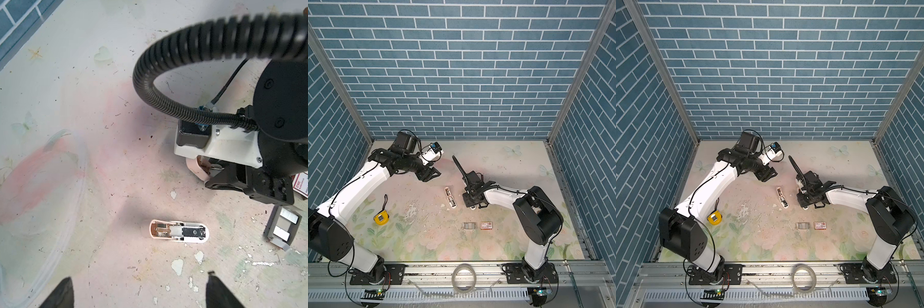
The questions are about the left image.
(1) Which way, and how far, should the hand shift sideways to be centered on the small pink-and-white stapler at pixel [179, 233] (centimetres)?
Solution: 6.2 centimetres right
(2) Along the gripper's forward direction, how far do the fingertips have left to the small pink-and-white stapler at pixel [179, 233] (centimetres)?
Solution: 16.4 centimetres
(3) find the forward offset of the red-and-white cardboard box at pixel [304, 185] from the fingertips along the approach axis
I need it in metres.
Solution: 0.206 metres
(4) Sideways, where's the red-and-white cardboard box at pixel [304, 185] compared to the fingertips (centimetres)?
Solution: 26.1 centimetres right
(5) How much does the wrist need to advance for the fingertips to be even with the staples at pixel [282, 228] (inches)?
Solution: 6.8 inches
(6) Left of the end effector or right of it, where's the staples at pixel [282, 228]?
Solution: Right
